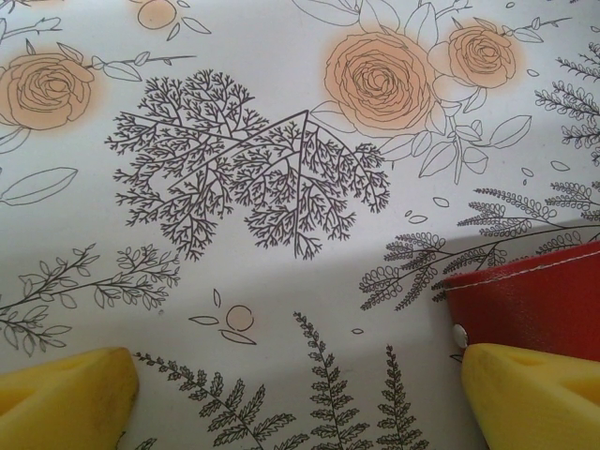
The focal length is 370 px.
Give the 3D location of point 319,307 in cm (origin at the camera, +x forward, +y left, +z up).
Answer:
(10.5, -0.5, -2.4)

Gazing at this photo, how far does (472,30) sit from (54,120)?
146 millimetres

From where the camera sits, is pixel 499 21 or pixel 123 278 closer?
pixel 123 278

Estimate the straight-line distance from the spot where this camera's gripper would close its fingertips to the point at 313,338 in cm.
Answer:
0.9

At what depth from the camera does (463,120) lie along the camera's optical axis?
0.125 m

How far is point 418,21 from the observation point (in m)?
0.133

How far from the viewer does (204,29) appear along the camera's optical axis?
0.397 ft

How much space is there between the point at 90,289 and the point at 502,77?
15.2 centimetres

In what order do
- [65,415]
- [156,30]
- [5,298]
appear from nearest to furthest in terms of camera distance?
[65,415]
[5,298]
[156,30]

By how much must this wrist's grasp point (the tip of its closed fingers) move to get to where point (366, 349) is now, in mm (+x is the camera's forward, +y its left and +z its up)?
(10, -16, -1)

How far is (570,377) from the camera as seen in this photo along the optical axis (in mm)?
73

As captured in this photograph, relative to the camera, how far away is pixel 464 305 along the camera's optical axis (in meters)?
0.101

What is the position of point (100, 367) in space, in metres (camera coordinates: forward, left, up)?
(0.075, 0.042, -0.030)

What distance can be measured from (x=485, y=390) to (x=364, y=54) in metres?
0.110

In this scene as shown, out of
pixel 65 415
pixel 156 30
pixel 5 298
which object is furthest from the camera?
pixel 156 30

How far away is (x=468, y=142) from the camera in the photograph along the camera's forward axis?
12.4 cm

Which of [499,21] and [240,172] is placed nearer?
[240,172]

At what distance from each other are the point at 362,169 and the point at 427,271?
0.123ft

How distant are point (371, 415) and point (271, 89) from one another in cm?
10.3

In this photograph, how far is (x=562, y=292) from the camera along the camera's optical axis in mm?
94

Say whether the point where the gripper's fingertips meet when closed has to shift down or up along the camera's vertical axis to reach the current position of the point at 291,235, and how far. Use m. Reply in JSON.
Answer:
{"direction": "up", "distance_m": 0.031}

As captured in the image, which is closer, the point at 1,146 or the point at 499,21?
the point at 1,146

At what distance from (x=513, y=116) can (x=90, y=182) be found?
14.1 centimetres

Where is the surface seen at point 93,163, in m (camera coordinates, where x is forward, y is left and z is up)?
(0.106, 0.061, 0.018)

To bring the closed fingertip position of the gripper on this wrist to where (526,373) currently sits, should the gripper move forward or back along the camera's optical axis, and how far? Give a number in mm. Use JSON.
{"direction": "back", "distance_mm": 18}

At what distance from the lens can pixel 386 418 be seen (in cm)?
10.0

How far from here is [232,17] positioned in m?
0.123
